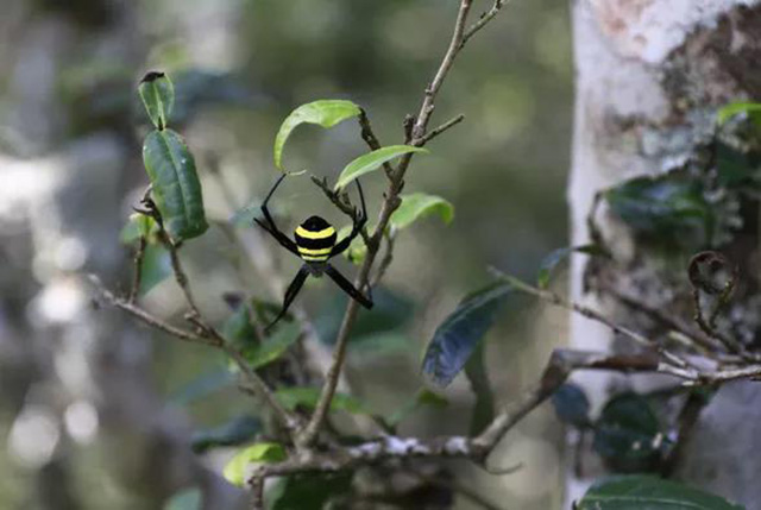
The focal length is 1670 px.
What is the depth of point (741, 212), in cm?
58.5
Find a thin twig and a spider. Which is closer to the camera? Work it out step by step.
Thin twig: at (591, 315), depth ≈ 54.0 cm
Spider: at (315, 250), depth ≈ 45.4 cm
Depths: 45.4 < 54.0
Closer: spider
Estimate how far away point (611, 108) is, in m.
0.587
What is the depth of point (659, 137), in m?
0.580
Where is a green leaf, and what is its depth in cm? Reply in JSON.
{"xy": [175, 184], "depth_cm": 45.9}
